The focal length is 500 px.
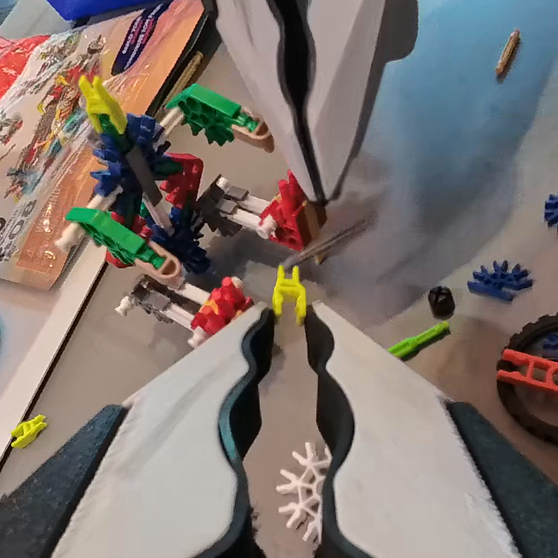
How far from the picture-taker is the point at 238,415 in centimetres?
9.5

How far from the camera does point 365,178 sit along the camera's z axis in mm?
253

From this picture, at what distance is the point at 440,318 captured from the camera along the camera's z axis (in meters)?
0.194

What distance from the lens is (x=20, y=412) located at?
0.261 m

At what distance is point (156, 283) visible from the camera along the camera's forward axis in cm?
23.2

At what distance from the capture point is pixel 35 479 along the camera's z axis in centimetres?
7.6

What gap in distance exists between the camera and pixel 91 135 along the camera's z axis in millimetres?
346
